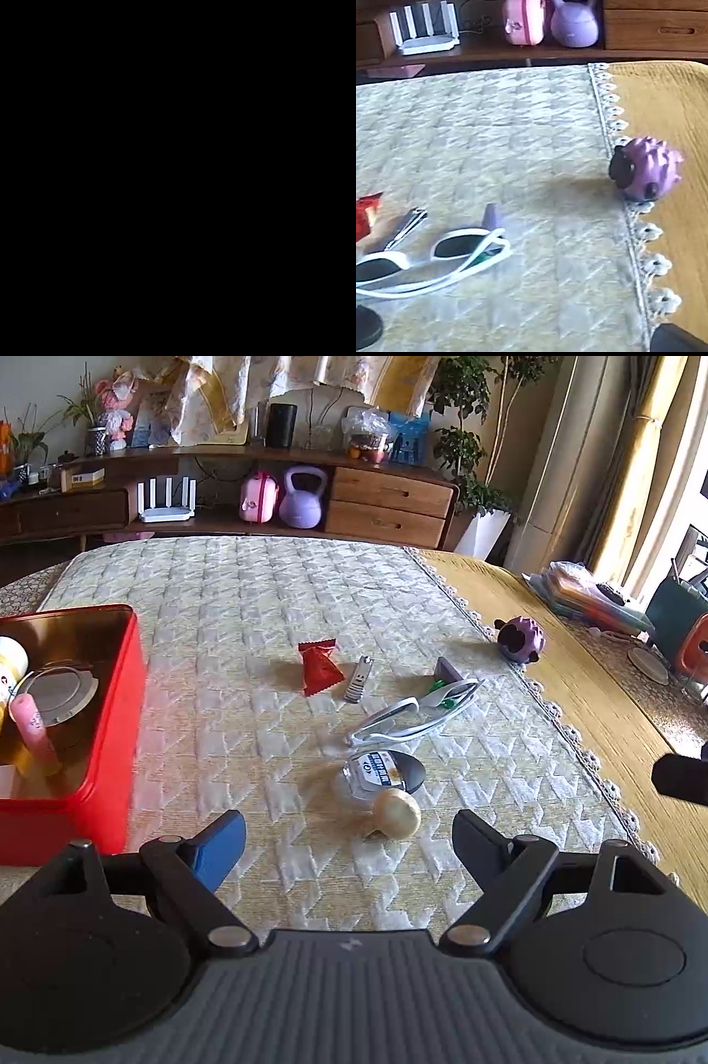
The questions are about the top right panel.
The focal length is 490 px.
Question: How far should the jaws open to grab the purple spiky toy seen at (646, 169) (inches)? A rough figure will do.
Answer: 2 inches

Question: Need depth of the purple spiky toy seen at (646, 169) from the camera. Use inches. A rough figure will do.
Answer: 14 inches

